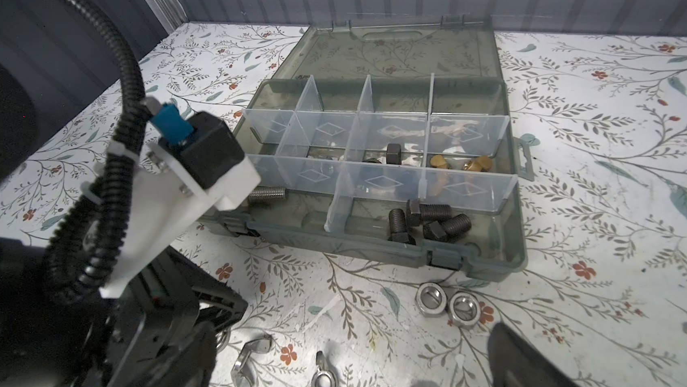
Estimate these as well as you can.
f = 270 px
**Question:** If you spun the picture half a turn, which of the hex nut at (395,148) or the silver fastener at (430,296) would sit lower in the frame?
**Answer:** The hex nut

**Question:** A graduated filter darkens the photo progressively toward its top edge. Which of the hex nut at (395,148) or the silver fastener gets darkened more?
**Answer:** The hex nut

